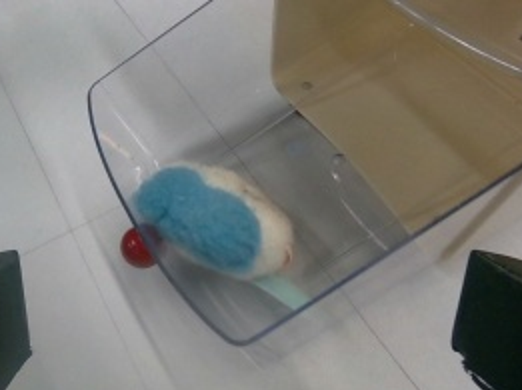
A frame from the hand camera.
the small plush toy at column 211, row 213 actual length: 5.8 cm
